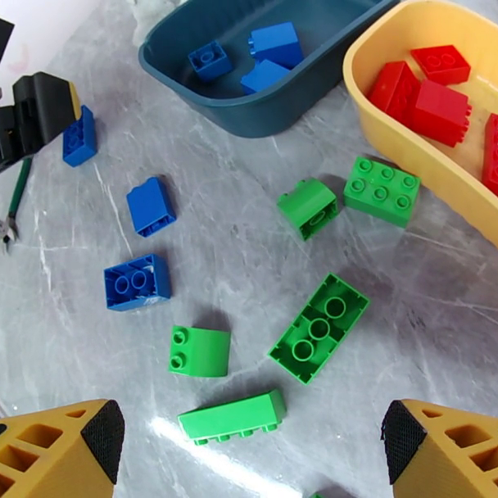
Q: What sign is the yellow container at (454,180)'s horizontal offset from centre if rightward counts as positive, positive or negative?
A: positive
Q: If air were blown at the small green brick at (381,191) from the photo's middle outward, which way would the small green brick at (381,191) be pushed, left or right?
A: right
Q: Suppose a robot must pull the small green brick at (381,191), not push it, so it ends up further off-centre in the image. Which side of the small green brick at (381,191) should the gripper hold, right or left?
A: right
